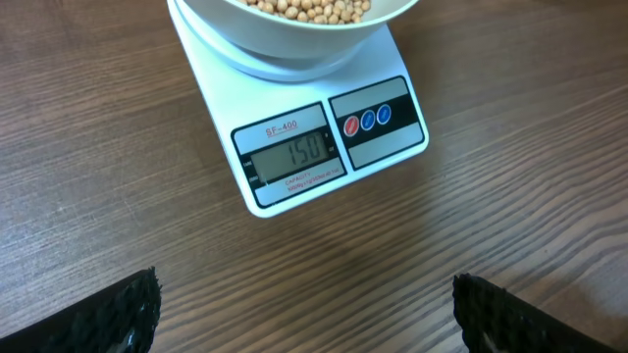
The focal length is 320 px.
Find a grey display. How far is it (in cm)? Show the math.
Pixel: (299, 152)
Edge pixels: (256, 170), (324, 143)
Size in pixels = √((324 − 256)² + (170 − 143)²) = 73 px
Actual size ≈ 5.0 cm
Depth = focal length × actual size / size in pixels = 320 × 5.0 / 73 = 21.9 cm
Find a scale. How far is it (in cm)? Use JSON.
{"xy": [319, 122], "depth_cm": 22.4}
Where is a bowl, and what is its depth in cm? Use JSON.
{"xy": [278, 37], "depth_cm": 15.2}
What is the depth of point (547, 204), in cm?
29.1
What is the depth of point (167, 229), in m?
0.206
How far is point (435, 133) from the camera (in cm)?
27.1
